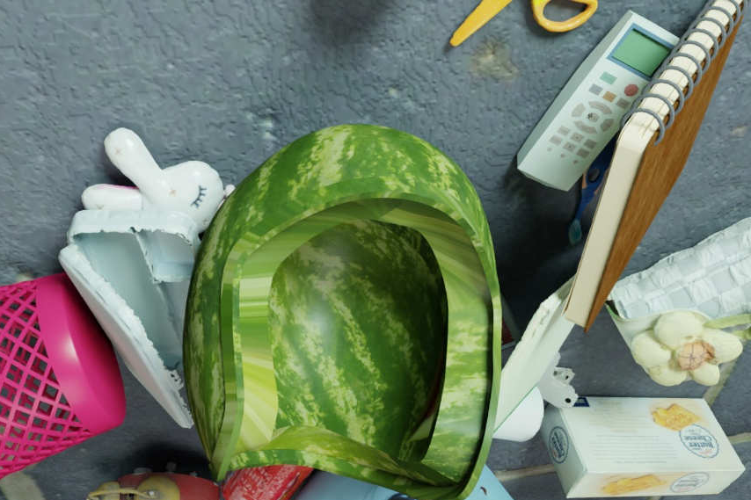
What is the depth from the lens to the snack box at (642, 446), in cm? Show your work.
Edge pixels: (547, 450), (732, 445)
Real span across the line of sight ≈ 21.2 cm
Span in the image = √((732 − 547)² + (450 − 445)²) = 185 px
Focal length ≈ 810 px
Distance = focal length × real span ÷ span in the image = 810 × 21.2 ÷ 185 = 92.8 cm
